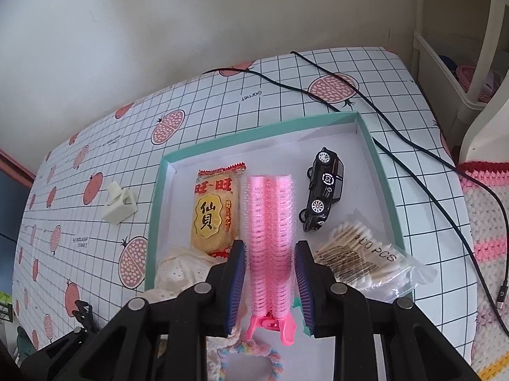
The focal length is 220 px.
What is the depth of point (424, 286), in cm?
14.4
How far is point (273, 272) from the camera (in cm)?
11.0
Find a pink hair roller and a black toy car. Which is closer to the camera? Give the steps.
Pink hair roller: at (268, 195), depth ≈ 10.5 cm
Black toy car: at (327, 172), depth ≈ 17.8 cm
Comparison: 10.5 < 17.8
Closer to the camera: pink hair roller
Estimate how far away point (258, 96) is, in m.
0.293
